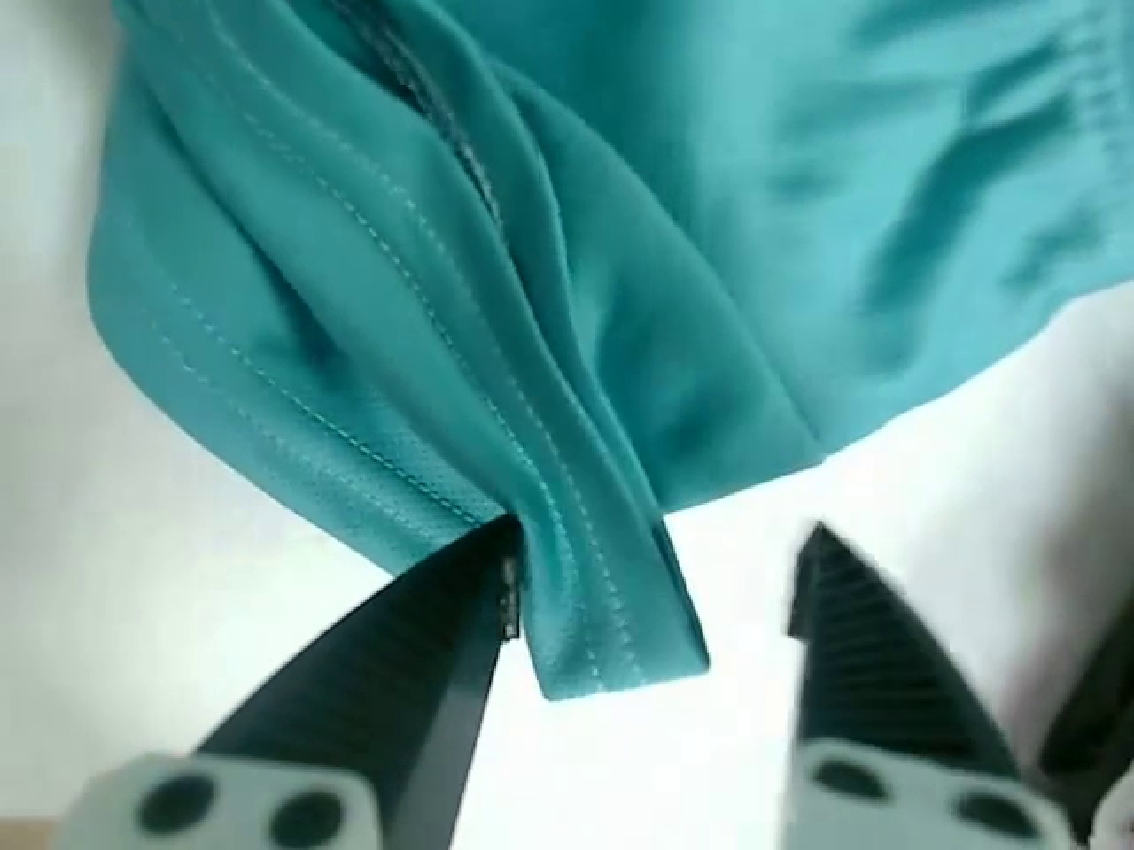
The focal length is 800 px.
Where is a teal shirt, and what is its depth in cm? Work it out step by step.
Position in the image: (585, 604)
Endpoints: (112, 350), (1010, 350)
Size in the image = 1010 - 112 = 898 px
Physical size ≈ 15.3 cm
Distance = focal length × physical size / size in the image = 800 × 15.3 / 898 = 13.6 cm
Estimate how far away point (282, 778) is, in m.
0.073
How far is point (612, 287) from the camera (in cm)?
13.0
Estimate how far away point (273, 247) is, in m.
0.120
